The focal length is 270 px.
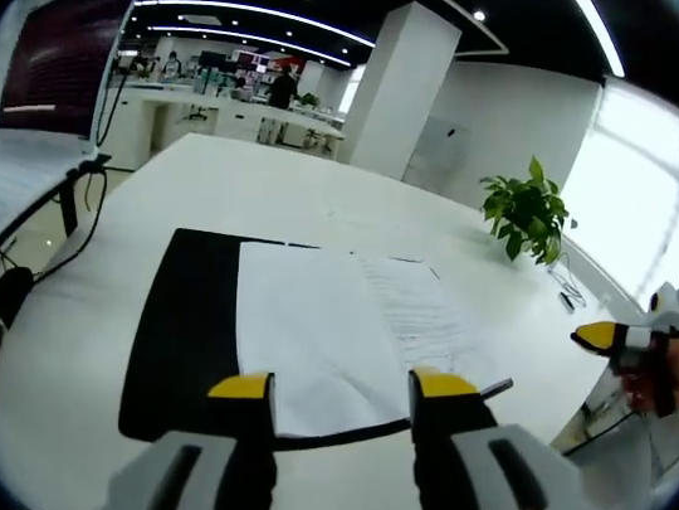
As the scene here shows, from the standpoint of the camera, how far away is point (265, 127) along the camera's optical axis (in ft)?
13.704

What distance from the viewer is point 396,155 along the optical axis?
294.2cm

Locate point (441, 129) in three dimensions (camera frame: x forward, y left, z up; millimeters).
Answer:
(3298, -1468, 1804)

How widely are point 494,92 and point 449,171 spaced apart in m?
1.315

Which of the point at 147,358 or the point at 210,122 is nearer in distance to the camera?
the point at 147,358

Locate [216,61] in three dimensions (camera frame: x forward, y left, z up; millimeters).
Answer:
(3786, 2450, 3822)

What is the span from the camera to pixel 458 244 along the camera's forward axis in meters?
0.765

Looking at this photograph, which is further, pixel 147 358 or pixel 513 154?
pixel 513 154

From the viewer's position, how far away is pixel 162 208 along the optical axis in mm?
397

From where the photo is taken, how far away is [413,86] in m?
2.438

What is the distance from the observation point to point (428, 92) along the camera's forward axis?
2.524 m

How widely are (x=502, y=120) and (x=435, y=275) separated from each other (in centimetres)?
306.1

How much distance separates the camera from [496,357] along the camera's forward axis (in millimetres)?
351

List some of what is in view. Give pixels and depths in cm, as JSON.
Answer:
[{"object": "folder", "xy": [182, 329], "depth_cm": 23.5}]

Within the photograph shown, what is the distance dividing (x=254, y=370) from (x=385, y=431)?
0.142 m

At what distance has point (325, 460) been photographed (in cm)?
17.8

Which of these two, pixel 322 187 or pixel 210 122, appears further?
pixel 210 122

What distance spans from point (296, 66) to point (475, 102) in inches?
192.29
